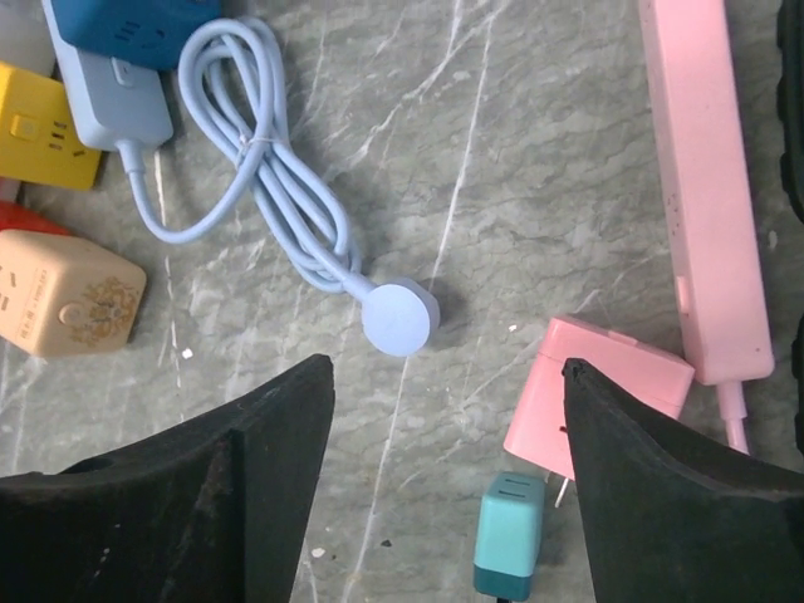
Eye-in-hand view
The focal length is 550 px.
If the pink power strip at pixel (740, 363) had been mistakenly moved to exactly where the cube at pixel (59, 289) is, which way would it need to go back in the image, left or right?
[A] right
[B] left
A
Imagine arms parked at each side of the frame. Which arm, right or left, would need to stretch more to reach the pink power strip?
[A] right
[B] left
B
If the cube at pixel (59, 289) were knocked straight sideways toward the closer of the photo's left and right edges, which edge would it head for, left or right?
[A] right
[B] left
B
